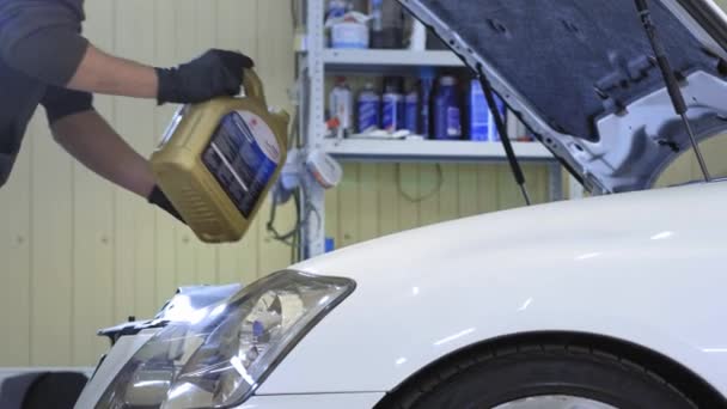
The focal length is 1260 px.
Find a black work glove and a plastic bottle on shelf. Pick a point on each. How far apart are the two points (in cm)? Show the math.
Black work glove: pixel (203, 78), depth ~ 259.4 cm
Plastic bottle on shelf: pixel (426, 101), depth ~ 367.7 cm
Gap across the image ~ 51.4 cm
Depth gap = 367.7 - 259.4 = 108.3 cm
Total distance = sqrt(gap across the image**2 + depth gap**2) = sqrt(51.4**2 + 108.3**2) = 119.9 cm
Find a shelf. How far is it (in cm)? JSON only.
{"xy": [429, 151], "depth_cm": 354.6}
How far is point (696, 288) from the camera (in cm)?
188.8
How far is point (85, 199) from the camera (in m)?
3.84
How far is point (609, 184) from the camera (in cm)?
275.0
